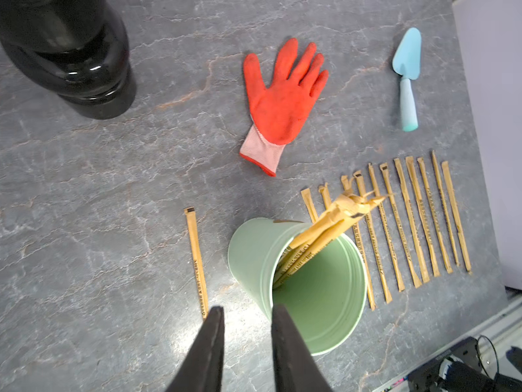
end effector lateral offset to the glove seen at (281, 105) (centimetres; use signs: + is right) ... 6.2
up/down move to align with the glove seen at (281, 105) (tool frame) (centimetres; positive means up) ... 4.5
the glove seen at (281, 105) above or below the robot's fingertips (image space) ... above
